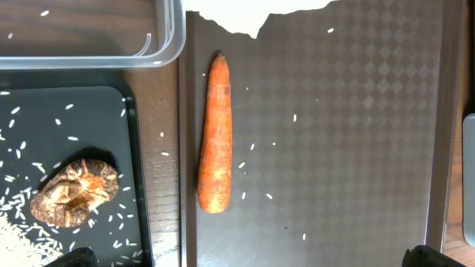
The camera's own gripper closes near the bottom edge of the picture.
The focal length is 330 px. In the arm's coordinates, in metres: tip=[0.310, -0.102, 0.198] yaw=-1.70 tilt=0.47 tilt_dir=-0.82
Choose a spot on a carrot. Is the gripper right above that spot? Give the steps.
Carrot: at (215, 164)
Spot straight below the gripper: (181, 166)
Gap right in the image ≈ 0.027 m
Gap up in the image ≈ 0.003 m
Image right, in the arm's axes = (cos(yaw), sin(yaw)) = (cos(-1.70), sin(-1.70)) = (-0.129, -0.992)
Image up, in the arm's axes = (-sin(yaw), cos(yaw)) = (0.992, -0.129)
Move = gap right * image right + gap up * image up = 0.027 * (-0.129, -0.992) + 0.003 * (0.992, -0.129) = (-0.001, -0.027) m
New position = tip + move = (0.310, -0.102) + (-0.001, -0.027) = (0.309, -0.129) m
Distance to move = sqrt((-0.001)^2 + (-0.027)^2) = 0.027 m
Lined up (within 0.02 m)? 0.027 >= 0.02, so no
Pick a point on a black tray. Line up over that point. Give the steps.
Black tray: at (44, 90)
Spot straight below the gripper: (181, 166)
Gap right in the image ≈ -0.104 m
Gap up in the image ≈ 0.063 m
Image right, in the arm's axes = (cos(yaw), sin(yaw)) = (cos(-1.70), sin(-1.70)) = (-0.129, -0.992)
Image up, in the arm's axes = (-sin(yaw), cos(yaw)) = (0.992, -0.129)
Move = gap right * image right + gap up * image up = -0.104 * (-0.129, -0.992) + 0.063 * (0.992, -0.129) = (0.076, 0.095) m
New position = tip + move = (0.310, -0.102) + (0.076, 0.095) = (0.386, -0.007) m
Distance to move = sqrt(0.076^2 + 0.095^2) = 0.122 m
Lined up already (within 0.02 m)? 0.122 >= 0.02, so no
